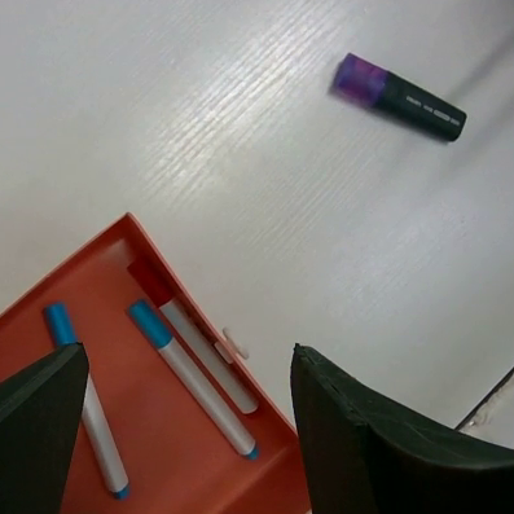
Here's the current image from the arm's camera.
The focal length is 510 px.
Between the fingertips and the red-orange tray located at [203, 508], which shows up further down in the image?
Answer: The red-orange tray located at [203, 508].
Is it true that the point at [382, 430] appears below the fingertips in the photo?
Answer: Yes.
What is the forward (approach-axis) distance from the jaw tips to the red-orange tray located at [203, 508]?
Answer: Roughly 0.019 meters.
